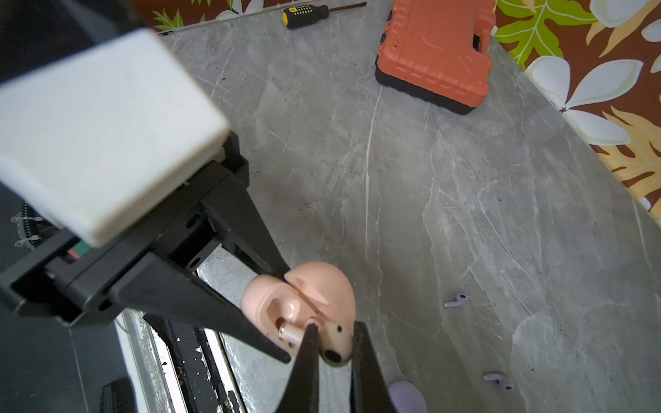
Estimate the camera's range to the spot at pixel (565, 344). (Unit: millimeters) 322 mm
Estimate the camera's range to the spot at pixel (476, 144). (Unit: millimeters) 415 mm
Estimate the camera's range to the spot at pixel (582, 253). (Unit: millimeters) 373 mm
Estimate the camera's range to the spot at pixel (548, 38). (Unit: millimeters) 475 mm
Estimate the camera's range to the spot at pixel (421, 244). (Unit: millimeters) 339 mm
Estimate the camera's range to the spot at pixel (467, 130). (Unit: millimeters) 421 mm
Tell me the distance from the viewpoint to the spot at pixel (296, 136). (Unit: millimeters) 368 mm
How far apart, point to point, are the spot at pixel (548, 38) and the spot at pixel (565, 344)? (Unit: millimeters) 538 mm
